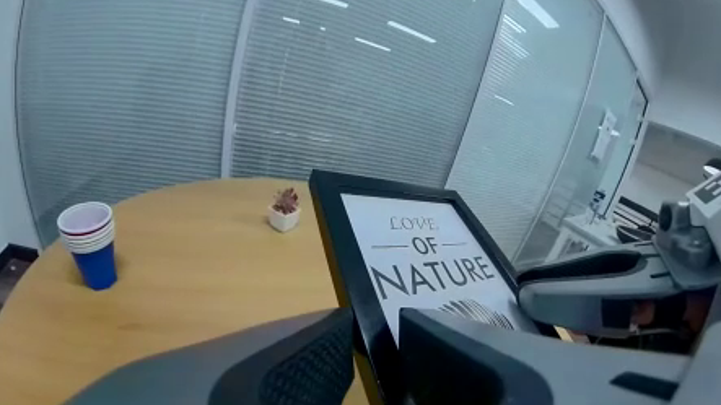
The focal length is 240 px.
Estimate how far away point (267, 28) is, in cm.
78.8
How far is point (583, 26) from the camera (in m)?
1.30
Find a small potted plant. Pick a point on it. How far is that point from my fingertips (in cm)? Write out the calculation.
Where the fingertips would meet: at (394, 304), depth ≈ 11.0 cm
Small potted plant: at (285, 212), depth ≈ 49.9 cm
Ahead = object depth - fingertip depth = 49.9 - 11.0 = 38.9 cm
Right of the fingertips ≈ -20.1 cm
Down from the fingertips ≈ -1.0 cm
Straight-line distance = sqrt(ahead^2 + right^2 + down^2) = sqrt(38.9^2 + (-20.1)^2 + (-1.0)^2) = 43.8 cm
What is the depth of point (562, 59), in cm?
134.8
